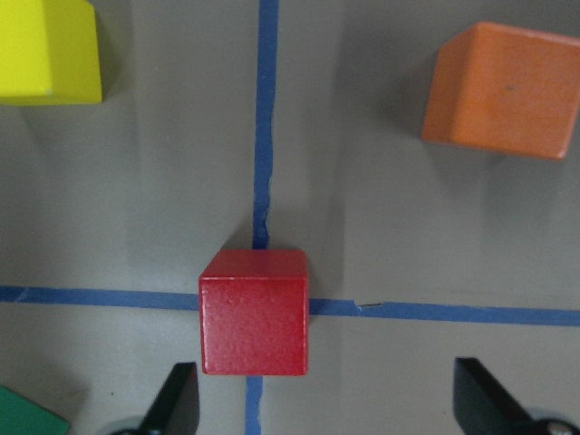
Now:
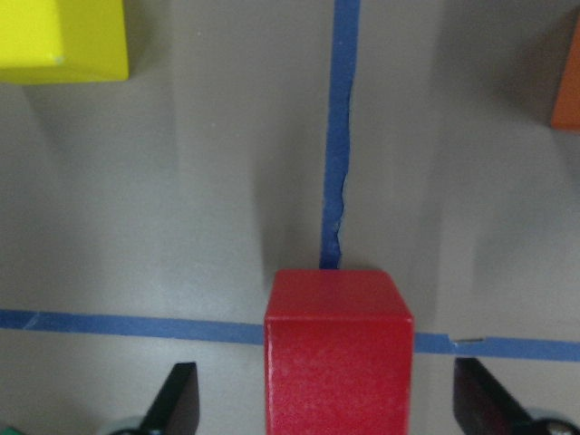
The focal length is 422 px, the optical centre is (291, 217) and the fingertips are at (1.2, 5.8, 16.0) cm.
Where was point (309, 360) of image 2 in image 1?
[233, 309]
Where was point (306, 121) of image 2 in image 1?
[239, 135]
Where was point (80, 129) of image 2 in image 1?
[63, 140]
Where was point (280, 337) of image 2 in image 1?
[210, 292]
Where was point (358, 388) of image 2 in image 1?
[269, 330]
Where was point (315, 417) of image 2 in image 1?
[238, 351]
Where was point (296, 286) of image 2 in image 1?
[229, 259]
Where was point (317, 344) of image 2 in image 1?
[238, 297]
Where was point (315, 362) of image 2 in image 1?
[237, 310]
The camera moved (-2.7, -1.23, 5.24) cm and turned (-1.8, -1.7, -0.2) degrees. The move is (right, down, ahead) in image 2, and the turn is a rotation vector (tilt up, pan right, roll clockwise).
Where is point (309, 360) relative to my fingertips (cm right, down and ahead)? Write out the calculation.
In image 1: (233, 309)
Lens distortion: small
Corrected for the turn = (233, 309) rotated by (1.8, 1.7, 0.2) degrees = (246, 295)
Shift in y = 295 - 360 = -65 px
Pixels from centre = 295 - 217 = 78 px
Depth = (focal length · move down - pixels from centre · move ahead) / shift = (422 · (-1.23) - 78 · 5.24) / (-65) = (-519.06 - 408.72) / (-65) = -927.78 / (-65) = 14.3 cm
Right of the camera = (x - centre x) · depth / focal length = (309 - 291) · 14.3 / 422 = 0.6 cm
Down from the camera = (y - centre y) · depth / focal length = (360 - 217) · 14.3 / 422 = 4.8 cm
Offset = (right, down, depth) - fingertips = (0.6, 4.8, 14.3) - (1.2, 5.8, 16.0) = (-0.6, -1.0, -1.7) cm
Would the fingertips close on that exact spot? maybe
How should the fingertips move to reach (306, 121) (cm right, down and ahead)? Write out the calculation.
In image 1: (239, 135)
Lens distortion: small
Corrected for the turn = (239, 135) rotated by (1.8, 1.7, 0.2) degrees = (252, 121)
Shift in x = 252 - 306 = -54 px
Pixels from centre = 252 - 291 = -39 px
Depth = (focal length · move right - pixels from centre · move ahead) / shift = (422 · (-2.7) - (-39) · 5.24) / (-54) = (-1139.4 - (-204.36)) / (-54) = -935.04 / (-54) = 17.3 cm
Right of the camera = (x - centre x) · depth / focal length = (306 - 291) · 17.3 / 422 = 0.6 cm
Down from the camera = (y - centre y) · depth / focal length = (121 - 217) · 17.3 / 422 = -3.9 cm
Offset = (right, down, depth) - fingertips = (0.6, -3.9, 17.3) - (1.2, 5.8, 16.0) = (-0.6, -9.7, 1.3) cm
Would the fingertips close on that exact spot? no
